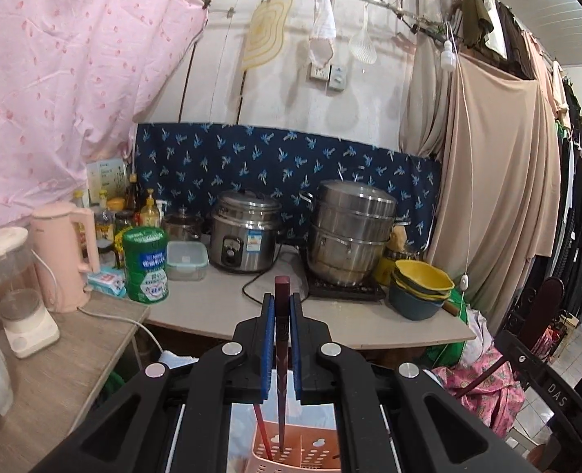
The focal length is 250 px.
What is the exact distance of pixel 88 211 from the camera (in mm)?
405

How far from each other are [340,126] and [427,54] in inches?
24.98

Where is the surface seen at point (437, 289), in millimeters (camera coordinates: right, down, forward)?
(459, 166, 680)

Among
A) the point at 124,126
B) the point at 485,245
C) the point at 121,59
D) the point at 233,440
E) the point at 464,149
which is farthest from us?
the point at 485,245

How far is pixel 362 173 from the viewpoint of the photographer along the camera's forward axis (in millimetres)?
1051

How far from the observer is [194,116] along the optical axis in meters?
1.011

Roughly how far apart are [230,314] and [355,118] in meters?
1.012

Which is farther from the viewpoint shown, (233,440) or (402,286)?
(402,286)

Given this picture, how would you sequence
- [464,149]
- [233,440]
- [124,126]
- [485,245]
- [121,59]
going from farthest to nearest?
[485,245] → [464,149] → [124,126] → [121,59] → [233,440]

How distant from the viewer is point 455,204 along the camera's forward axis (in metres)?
0.969

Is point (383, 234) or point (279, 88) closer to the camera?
point (383, 234)

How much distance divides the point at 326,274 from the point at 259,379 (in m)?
0.758

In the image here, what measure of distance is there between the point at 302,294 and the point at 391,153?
737 mm

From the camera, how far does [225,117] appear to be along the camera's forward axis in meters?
1.029

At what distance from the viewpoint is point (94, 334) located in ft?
1.261

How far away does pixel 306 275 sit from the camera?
0.846 meters

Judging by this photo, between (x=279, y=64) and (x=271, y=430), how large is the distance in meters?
1.268

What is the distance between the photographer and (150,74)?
76.5 cm

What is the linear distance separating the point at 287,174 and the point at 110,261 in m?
0.754

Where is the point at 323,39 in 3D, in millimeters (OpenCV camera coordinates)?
(129, -732, 723)

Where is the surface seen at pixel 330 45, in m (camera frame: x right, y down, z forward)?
(0.153, -0.704, 0.729)

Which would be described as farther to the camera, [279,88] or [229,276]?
[279,88]

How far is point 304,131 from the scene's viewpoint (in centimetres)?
108.4
